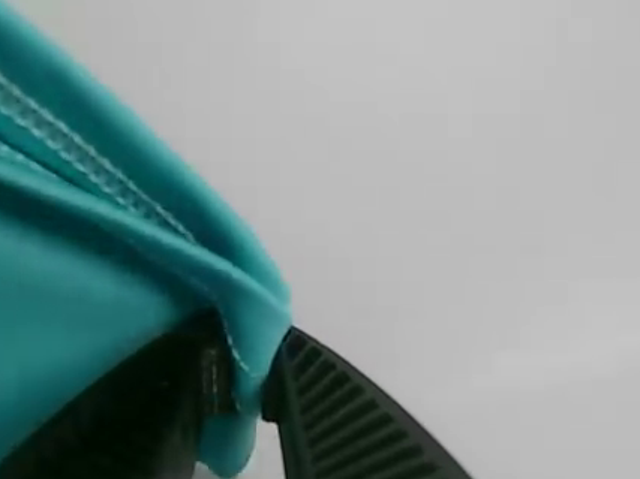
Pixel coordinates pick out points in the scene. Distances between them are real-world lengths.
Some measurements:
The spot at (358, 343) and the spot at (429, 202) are 154 millimetres apart.
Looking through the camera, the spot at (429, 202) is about 474 millimetres away.
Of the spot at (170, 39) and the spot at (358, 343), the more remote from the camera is the spot at (358, 343).
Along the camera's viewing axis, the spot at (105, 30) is 372 millimetres out.
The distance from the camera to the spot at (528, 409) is 559 millimetres.
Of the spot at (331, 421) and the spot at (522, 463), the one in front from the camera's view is the spot at (331, 421).
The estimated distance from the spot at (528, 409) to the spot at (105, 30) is 427 millimetres.
